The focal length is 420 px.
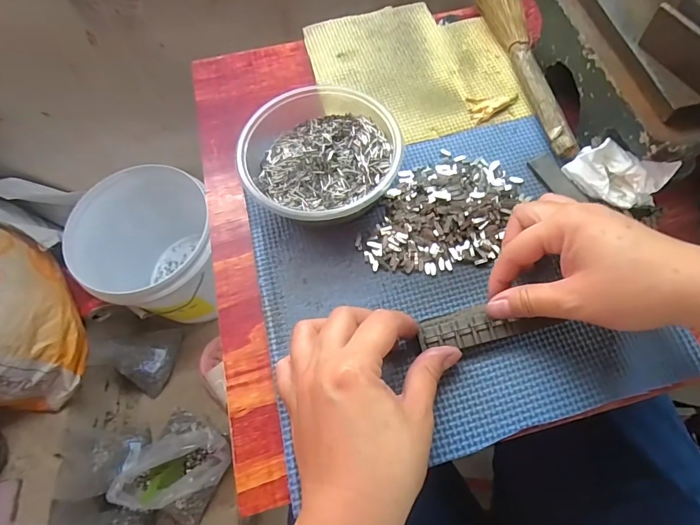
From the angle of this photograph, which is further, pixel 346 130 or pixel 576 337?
pixel 346 130

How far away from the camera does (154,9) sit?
0.578 meters

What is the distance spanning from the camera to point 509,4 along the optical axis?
38.8 centimetres

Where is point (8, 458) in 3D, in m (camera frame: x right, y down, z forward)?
(-0.594, 0.344, 0.793)

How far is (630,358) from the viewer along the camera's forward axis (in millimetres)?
258

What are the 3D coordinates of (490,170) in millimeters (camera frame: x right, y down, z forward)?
(113, -74, 326)

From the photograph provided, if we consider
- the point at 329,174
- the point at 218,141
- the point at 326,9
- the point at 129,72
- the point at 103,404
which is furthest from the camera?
the point at 103,404

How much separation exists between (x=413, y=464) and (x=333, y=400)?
52mm

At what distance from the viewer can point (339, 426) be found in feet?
0.678

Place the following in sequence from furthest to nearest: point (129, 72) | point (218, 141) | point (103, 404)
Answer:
point (103, 404), point (129, 72), point (218, 141)

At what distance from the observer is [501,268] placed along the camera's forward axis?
10.30 inches

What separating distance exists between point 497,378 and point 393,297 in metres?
0.087

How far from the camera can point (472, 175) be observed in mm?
318

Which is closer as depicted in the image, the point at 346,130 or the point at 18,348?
the point at 346,130

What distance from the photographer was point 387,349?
0.756ft

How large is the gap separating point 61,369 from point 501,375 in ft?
2.572

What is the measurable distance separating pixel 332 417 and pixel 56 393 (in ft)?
2.578

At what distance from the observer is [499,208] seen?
30.1cm

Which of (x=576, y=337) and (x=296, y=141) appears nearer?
(x=576, y=337)

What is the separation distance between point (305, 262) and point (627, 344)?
22.7cm

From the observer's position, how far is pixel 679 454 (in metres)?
0.334

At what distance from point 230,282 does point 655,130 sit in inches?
12.21

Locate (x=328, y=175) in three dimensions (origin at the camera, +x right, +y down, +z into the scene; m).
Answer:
(-0.015, -0.063, 0.309)
